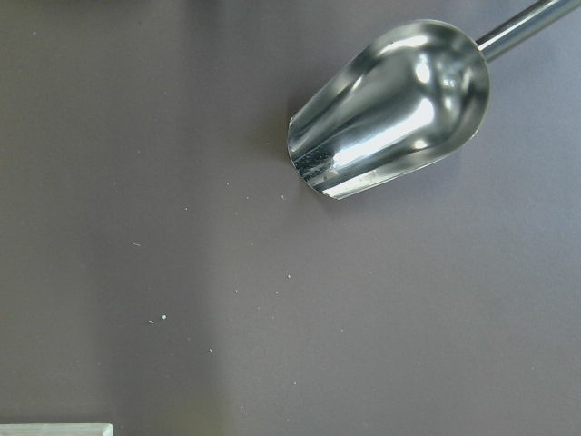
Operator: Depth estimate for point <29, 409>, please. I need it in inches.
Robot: 12.9 in
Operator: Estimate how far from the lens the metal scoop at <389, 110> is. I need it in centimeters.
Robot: 30.5 cm
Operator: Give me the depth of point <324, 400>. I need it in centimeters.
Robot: 34.2 cm
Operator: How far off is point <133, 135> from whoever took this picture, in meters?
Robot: 0.321 m
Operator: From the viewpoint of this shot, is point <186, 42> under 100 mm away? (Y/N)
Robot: N
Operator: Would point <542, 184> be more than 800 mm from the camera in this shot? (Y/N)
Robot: N
